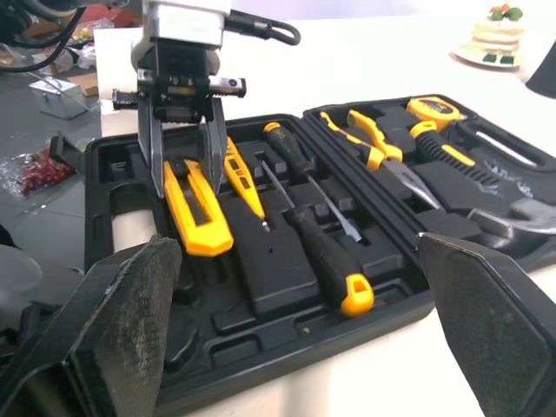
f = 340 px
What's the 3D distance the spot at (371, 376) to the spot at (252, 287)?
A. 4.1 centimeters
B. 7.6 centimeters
B.
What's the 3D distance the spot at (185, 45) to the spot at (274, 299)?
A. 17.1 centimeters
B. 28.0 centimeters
A.
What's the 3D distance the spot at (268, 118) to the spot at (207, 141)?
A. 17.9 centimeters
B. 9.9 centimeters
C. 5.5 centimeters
B.
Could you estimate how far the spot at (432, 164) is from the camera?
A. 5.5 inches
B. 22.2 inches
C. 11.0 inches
C.
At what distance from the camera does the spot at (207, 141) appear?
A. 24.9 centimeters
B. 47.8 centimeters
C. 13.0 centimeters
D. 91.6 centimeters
A.
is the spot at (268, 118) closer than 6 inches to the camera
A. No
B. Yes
A.
